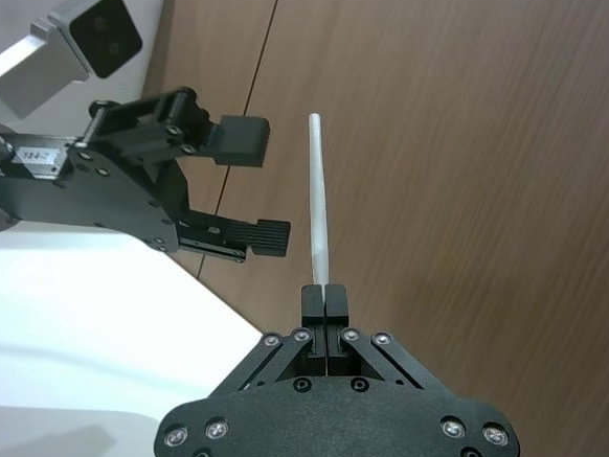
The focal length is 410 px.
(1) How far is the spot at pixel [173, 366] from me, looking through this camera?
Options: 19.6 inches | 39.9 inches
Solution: 19.6 inches
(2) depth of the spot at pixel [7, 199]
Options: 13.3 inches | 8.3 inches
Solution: 8.3 inches
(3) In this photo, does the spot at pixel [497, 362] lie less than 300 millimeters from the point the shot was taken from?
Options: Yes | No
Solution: No
